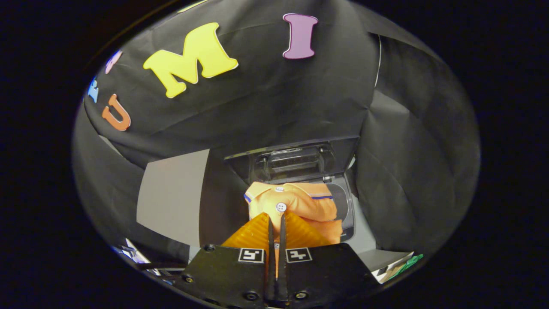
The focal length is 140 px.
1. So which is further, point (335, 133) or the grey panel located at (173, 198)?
point (335, 133)
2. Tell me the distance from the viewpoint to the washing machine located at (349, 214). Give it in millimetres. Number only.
392
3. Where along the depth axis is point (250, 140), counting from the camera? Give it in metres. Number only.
0.871
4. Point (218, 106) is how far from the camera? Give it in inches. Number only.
22.1
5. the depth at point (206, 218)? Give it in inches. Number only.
10.3
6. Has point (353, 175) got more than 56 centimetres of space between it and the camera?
yes
